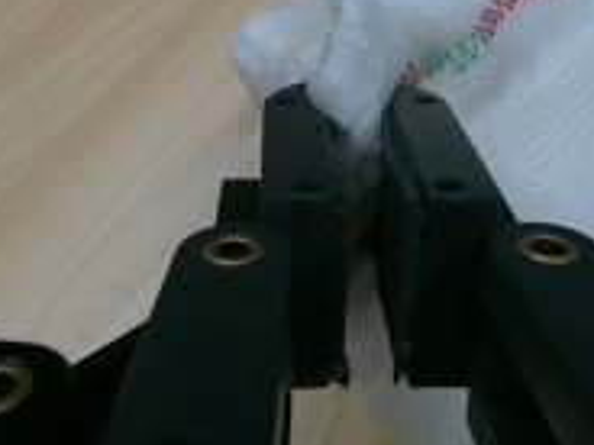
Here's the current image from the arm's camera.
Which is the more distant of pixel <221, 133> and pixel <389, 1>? pixel <221, 133>
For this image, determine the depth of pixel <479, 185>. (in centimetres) 7.7 centimeters
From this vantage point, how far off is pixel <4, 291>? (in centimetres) 17.2 centimeters
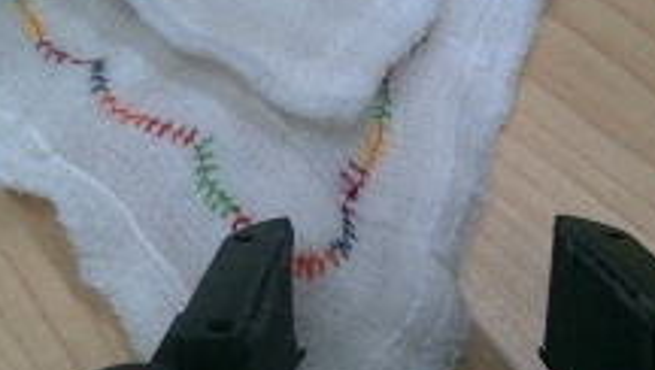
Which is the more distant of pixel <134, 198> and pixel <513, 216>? pixel <513, 216>
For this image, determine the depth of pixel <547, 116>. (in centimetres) 14.1 centimeters
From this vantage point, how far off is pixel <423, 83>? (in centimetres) 13.0 centimeters
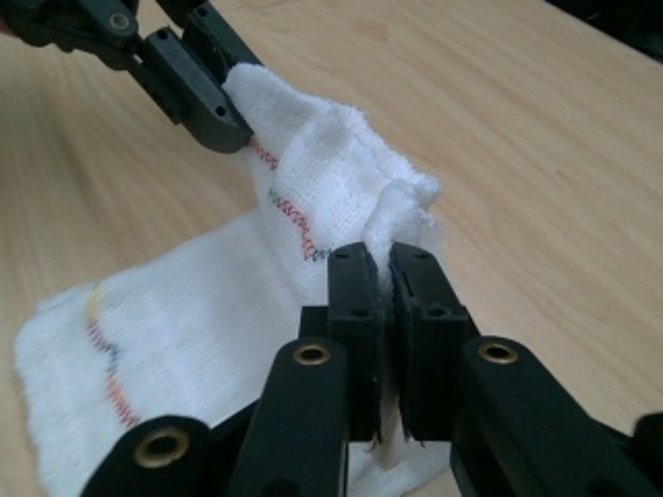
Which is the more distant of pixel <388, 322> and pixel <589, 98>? pixel <589, 98>
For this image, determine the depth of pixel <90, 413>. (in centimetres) 17.0 centimeters
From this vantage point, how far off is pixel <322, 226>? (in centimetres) 10.5 centimeters
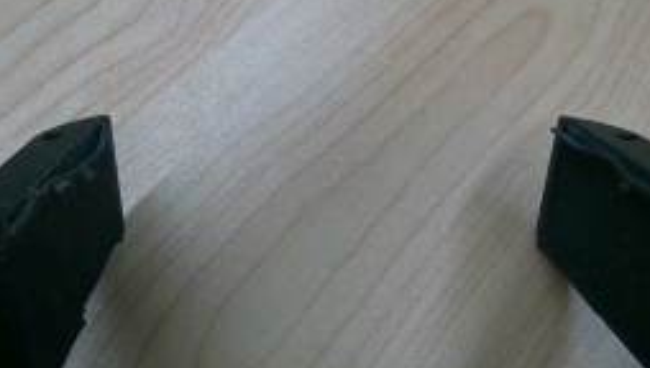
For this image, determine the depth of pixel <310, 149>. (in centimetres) 10.8 centimeters
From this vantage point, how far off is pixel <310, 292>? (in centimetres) 9.7 centimeters
